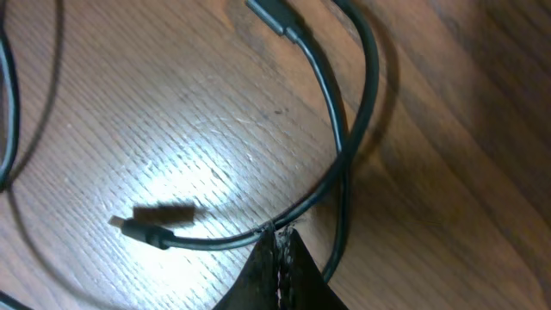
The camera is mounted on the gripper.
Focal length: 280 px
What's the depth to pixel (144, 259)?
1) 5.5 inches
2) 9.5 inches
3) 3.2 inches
1
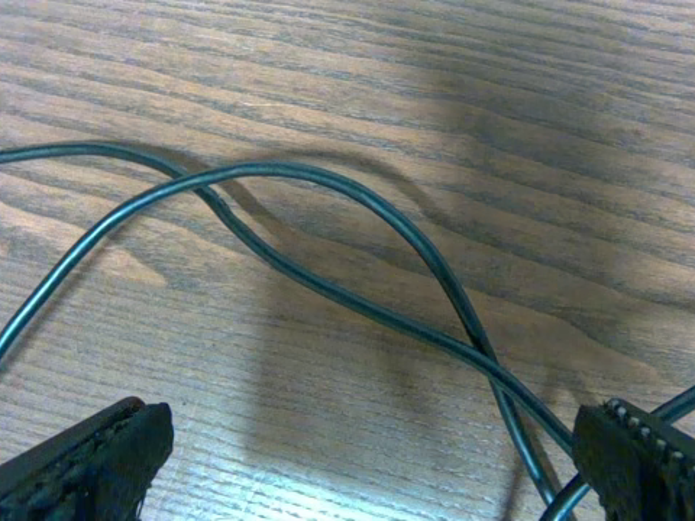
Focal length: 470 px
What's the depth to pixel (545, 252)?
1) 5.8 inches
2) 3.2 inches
1
